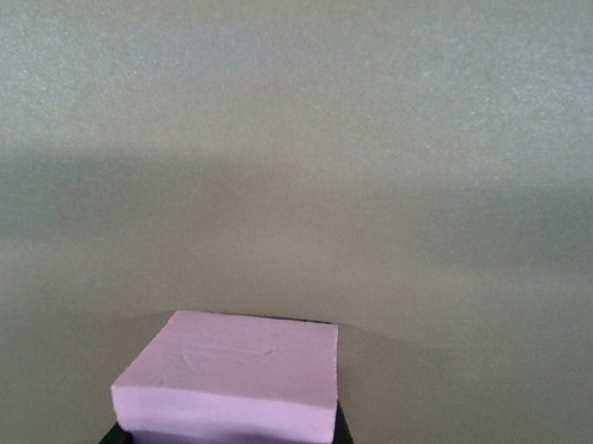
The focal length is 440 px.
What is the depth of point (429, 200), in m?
0.154
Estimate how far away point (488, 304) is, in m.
0.161
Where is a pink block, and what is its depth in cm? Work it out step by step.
Location: (226, 402)
Opposite edges: (119, 422), (334, 422)
Apparent size = 334 − 119 = 215 px
Real size ≈ 5.9 cm
Distance = focal length × real size / apparent size = 440 × 5.9 / 215 = 12.1 cm
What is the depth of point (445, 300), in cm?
16.3
